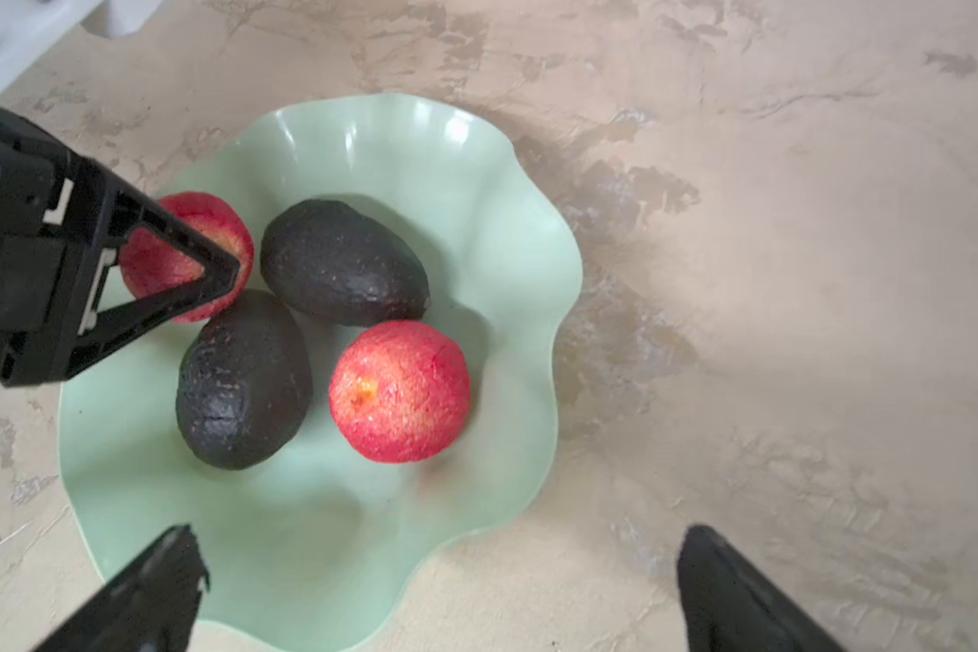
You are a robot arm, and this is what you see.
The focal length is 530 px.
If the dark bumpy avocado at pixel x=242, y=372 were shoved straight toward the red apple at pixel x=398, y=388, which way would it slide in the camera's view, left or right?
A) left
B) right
B) right
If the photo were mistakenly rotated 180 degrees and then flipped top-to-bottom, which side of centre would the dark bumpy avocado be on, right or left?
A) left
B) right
B) right
